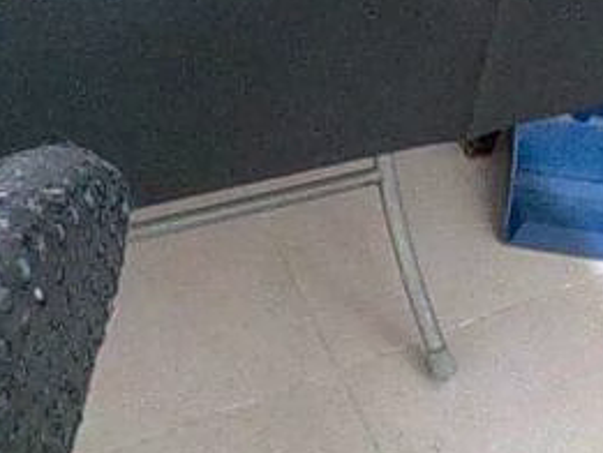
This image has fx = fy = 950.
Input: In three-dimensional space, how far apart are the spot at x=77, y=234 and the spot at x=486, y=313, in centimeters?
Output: 101.0 cm
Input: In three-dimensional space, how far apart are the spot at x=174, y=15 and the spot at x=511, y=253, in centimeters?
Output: 93.5 cm
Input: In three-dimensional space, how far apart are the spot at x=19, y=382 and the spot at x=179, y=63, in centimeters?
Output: 18.3 cm
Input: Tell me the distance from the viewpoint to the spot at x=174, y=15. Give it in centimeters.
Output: 24.0 cm
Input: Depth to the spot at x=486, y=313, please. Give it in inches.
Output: 42.0 in
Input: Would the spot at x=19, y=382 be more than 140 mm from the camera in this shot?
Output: no
